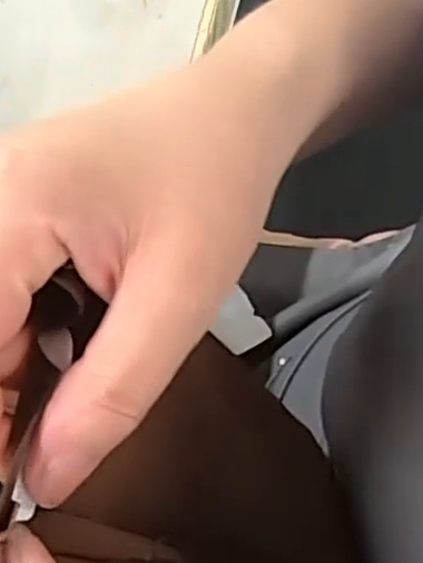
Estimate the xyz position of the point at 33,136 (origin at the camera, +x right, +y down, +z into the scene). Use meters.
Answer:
(-0.041, -0.034, 0.172)

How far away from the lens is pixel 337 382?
0.279 metres

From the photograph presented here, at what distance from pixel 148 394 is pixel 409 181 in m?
0.433

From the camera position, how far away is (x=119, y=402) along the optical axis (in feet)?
0.569

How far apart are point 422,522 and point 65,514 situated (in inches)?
4.50

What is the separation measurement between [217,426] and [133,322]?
6.1 centimetres

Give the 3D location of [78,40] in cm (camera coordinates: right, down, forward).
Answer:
(-8.8, -16.1, 48.9)

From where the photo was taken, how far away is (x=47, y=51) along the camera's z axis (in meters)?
0.482

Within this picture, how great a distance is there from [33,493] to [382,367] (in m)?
0.137

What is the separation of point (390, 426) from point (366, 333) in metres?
0.035

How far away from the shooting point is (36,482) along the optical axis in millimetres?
174

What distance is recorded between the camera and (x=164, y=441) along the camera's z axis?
206 millimetres

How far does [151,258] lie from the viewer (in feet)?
0.579

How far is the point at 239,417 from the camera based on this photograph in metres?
0.230

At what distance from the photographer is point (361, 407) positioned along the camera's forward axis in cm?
26.9

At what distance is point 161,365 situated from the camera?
0.178 meters

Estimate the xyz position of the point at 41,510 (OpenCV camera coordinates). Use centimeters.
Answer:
(-3.9, 5.2, 17.6)
